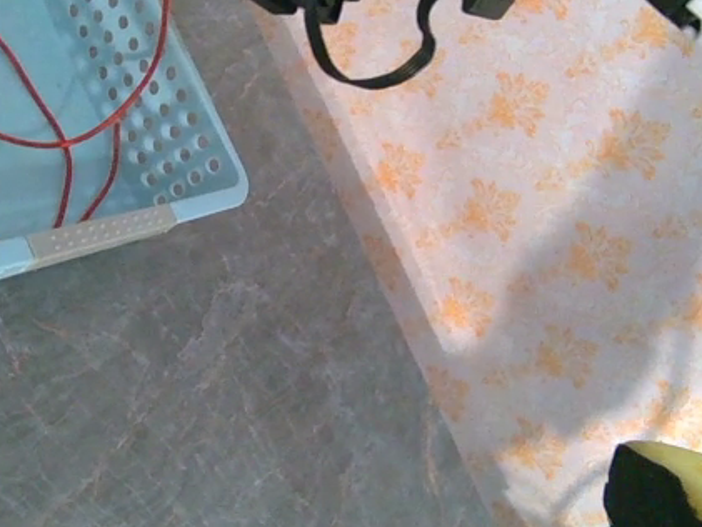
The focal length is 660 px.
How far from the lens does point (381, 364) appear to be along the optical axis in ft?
1.781

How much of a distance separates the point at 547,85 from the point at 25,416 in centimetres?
45.8

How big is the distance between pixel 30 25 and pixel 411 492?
422 mm

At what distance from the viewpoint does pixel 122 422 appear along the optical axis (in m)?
0.338

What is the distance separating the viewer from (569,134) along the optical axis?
0.551 metres

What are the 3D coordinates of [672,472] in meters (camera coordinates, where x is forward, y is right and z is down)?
(0.084, 0.038, 0.025)

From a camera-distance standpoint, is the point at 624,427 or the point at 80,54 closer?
the point at 80,54

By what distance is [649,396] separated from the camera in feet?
1.861

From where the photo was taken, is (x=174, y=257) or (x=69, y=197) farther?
(x=174, y=257)

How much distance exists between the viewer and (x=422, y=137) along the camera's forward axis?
61.2cm

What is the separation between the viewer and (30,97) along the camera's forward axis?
36.0 cm

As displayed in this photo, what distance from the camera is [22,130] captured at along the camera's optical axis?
347 mm

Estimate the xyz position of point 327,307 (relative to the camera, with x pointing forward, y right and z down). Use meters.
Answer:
(0.516, -0.019, 0.034)

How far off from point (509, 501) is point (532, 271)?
0.741 feet

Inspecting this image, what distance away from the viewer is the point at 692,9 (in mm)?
197

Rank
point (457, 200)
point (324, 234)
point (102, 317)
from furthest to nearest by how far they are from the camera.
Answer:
1. point (457, 200)
2. point (324, 234)
3. point (102, 317)

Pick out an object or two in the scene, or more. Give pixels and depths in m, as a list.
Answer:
- blue basket (130, 50): 0.373 m

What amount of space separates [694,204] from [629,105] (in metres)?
0.088
